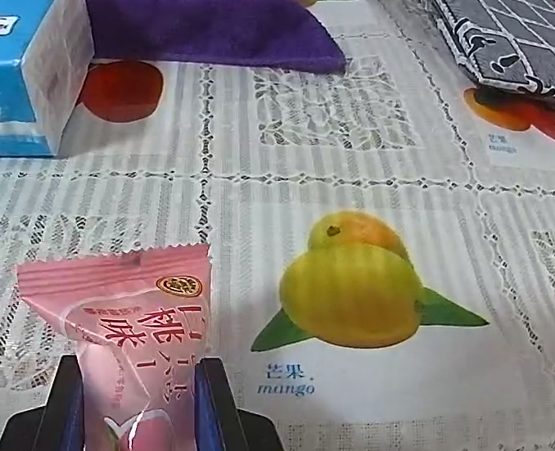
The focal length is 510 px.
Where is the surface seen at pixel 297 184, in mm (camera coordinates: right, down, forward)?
(8, -17, 207)

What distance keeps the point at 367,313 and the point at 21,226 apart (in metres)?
0.133

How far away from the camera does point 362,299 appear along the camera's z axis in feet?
0.574

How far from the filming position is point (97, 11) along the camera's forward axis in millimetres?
232

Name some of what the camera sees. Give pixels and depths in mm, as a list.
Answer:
- pink candy [131,342]: 104 mm
- bench [417,178]: 219 mm

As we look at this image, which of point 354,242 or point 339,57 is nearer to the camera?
point 354,242

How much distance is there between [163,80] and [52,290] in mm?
161

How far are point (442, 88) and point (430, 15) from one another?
0.094 meters

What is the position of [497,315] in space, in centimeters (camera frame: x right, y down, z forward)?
(8.6, 3.2, 17.8)

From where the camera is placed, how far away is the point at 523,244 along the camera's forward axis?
20.4 cm

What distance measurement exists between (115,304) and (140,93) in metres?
0.153

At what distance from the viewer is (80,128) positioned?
0.709 ft

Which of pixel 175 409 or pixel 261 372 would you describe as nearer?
pixel 175 409

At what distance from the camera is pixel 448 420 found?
0.488 feet

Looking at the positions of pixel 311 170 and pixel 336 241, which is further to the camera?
pixel 311 170

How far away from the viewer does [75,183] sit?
0.193 metres

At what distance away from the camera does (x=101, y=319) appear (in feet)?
0.352

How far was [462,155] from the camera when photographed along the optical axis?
0.765 ft
